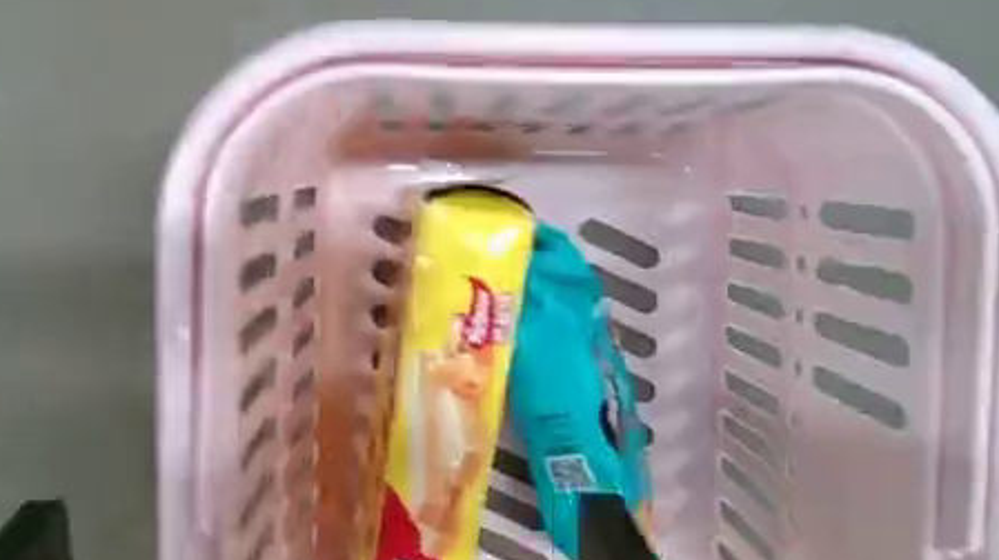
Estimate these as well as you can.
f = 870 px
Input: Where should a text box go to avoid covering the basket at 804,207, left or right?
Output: left
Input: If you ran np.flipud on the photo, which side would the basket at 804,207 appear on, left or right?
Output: right
